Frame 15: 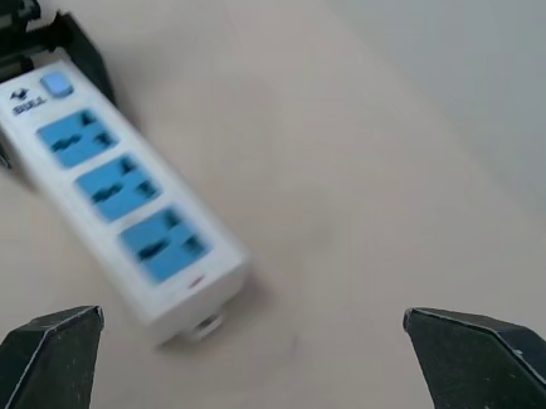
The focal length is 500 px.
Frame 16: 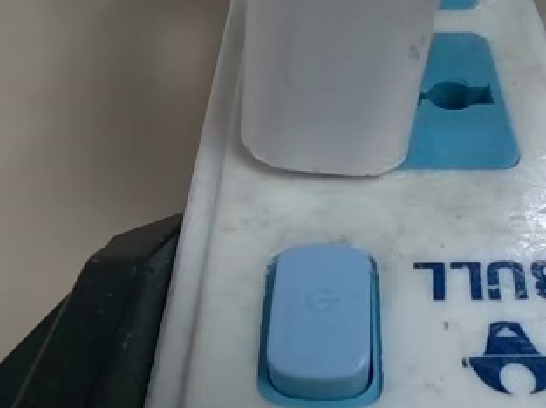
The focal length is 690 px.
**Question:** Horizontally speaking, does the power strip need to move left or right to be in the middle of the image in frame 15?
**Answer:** right

